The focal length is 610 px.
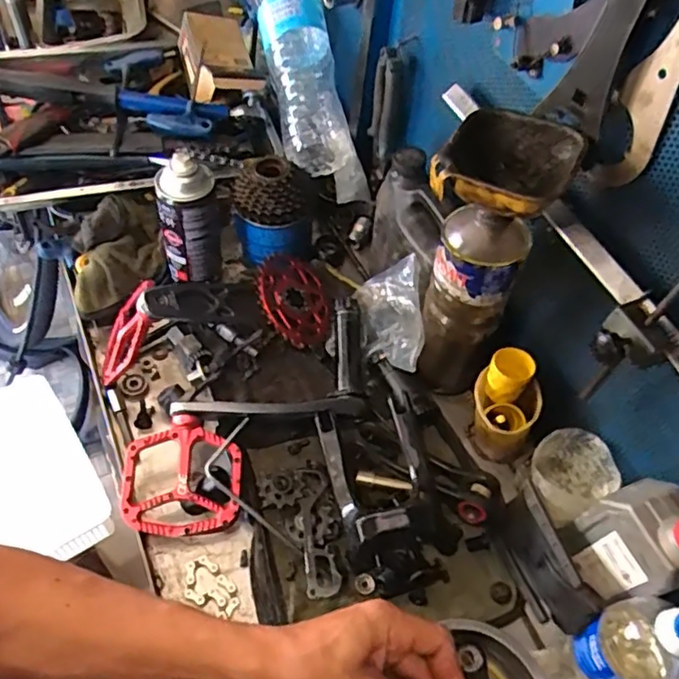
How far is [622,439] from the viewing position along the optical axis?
0.57 metres

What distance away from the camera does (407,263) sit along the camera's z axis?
0.65m

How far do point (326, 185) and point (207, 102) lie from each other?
7.70 inches

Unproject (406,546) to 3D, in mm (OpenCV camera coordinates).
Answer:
(64, 202, 600)

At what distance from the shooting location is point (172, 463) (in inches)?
25.27

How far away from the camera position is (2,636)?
0.35 metres

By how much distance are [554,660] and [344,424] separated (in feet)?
0.95

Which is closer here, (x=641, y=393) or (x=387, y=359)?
(x=641, y=393)

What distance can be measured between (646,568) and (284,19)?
744mm

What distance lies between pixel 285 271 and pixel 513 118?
34.3cm

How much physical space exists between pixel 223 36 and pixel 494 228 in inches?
23.67

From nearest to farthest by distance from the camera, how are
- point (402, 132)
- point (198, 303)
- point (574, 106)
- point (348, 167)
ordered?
point (574, 106)
point (198, 303)
point (402, 132)
point (348, 167)

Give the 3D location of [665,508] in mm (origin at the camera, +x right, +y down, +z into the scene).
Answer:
(245, 128, 477)

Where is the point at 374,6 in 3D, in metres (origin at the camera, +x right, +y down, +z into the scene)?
(0.040, -0.392, 0.734)

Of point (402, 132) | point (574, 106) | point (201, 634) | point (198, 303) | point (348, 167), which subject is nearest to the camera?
point (201, 634)

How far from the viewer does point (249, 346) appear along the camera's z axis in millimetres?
703

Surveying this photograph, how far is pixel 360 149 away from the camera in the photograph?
0.84 m

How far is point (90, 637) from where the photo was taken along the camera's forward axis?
364mm

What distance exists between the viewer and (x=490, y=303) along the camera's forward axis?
1.837 ft

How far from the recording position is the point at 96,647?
0.36m

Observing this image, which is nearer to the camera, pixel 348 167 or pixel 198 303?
pixel 198 303

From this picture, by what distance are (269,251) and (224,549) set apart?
35.7 cm

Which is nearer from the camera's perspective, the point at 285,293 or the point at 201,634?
the point at 201,634
